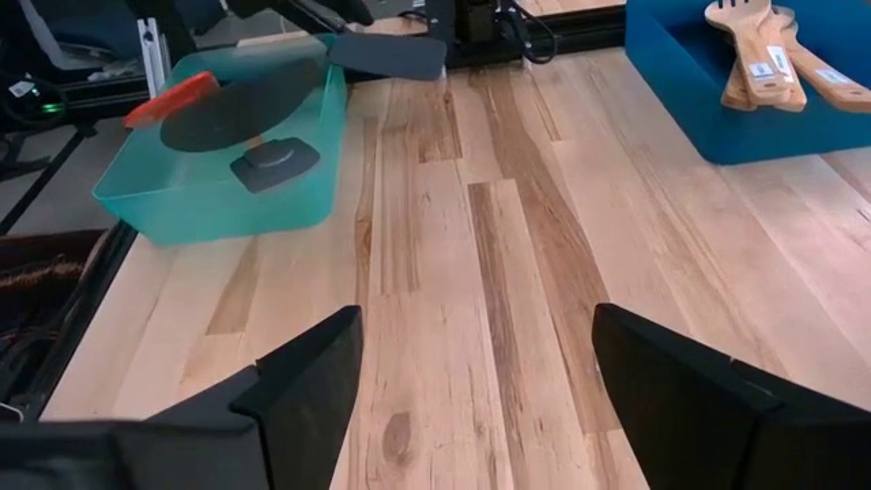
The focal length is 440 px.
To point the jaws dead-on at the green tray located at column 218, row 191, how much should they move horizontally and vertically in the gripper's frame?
Left by 194 mm, down by 29 mm.
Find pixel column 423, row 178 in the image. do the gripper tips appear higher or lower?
Lower.
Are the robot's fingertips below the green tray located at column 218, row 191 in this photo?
Yes.
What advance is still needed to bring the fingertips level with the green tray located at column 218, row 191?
About 251 mm.
